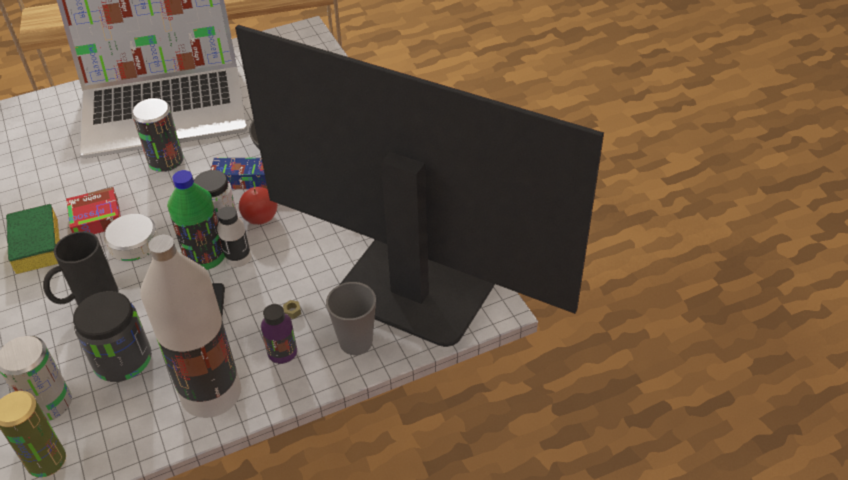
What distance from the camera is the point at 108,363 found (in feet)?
4.237

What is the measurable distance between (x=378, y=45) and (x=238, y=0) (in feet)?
3.068

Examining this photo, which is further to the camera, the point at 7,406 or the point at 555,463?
the point at 555,463

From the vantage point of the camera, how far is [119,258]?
1.493 m

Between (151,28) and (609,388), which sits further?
(609,388)

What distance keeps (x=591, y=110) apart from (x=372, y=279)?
171.4 centimetres

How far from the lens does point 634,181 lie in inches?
107.08

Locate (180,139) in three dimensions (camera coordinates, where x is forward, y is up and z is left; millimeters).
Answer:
(1705, 189, 459)

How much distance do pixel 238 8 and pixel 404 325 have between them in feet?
4.267

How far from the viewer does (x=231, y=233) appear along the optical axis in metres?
1.432

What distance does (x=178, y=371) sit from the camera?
3.967 ft

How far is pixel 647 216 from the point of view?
2.615 m

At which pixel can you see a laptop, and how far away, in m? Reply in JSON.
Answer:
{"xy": [152, 65], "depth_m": 1.824}

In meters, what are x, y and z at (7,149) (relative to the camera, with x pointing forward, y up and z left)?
(1.712, 0.171, 0.788)

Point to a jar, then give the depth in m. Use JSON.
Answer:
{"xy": [112, 336], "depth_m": 1.261}

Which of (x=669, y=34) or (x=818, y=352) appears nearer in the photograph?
(x=818, y=352)

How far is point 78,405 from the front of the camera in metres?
1.304

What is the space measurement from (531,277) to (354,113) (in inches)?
13.30

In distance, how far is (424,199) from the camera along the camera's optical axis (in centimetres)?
127.2
